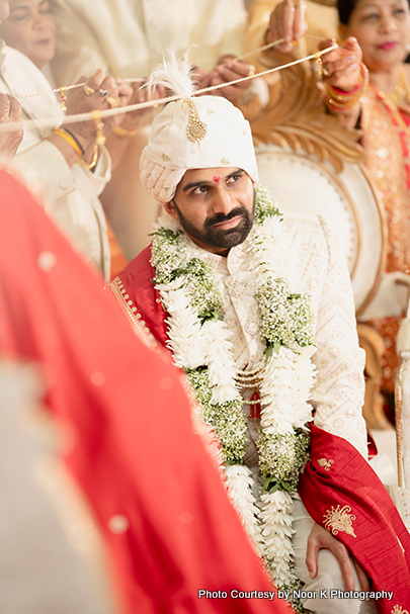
Looking at this photo, would you say the gold carved chair near 327,191 is nearer to the camera than the white jasmine garland near 221,371? No.
Checking: how far is the white turban near 199,151 from my camera right now? Report lengths in feet. Reply in plain English. The white turban near 199,151 sits about 4.6 feet away.
Please report the distance between the lens and point 340,168. Report lengths in feet. Reply in plain English. Looks like 6.3 feet.
How far is point 46,490 from me, looking through this camera? Report lengths in feet. Reply in plain English. 2.8 feet, roughly.
Can you tell how far point 156,413 is from the camera? Report lengths in feet. Reply in plain English. Close to 2.9 feet.
Compute the norm of the vector from the white turban near 199,151 to the white jasmine garland near 221,371. Report lengths in feet. Reply in plain English. approx 1.3 feet
